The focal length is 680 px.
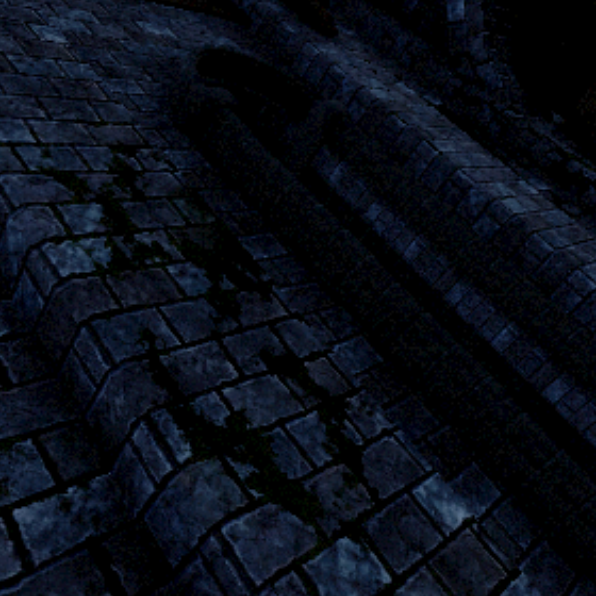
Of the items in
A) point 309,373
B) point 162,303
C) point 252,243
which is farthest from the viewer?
point 252,243

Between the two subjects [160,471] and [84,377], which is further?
[84,377]

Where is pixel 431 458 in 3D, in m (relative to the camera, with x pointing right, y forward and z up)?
(0.54, 3.06, -0.65)

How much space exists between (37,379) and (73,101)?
1.49 meters

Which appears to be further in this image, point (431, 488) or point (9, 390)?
point (431, 488)

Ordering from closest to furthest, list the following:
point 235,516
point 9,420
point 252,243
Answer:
point 235,516 < point 9,420 < point 252,243

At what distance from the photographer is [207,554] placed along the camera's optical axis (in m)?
1.90

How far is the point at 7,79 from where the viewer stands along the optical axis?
9.54 ft

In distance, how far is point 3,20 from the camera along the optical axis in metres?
3.31

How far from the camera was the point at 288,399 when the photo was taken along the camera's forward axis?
7.83 ft

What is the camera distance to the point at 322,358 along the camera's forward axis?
8.71ft

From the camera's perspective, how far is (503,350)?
14.5 ft

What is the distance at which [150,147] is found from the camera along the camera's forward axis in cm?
313

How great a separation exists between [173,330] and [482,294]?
2641 millimetres

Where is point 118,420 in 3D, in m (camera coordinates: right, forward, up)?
(-0.56, 2.08, -0.36)

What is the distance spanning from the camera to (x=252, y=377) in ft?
7.75

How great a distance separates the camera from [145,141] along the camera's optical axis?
316 cm

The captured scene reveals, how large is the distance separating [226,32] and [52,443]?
15.9ft

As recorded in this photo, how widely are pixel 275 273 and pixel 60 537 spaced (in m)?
1.82

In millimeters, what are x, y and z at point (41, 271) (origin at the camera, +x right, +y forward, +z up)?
(-882, 2250, 97)

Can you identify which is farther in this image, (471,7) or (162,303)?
(471,7)

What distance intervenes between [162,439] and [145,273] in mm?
694

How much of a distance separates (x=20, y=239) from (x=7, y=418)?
0.63 m
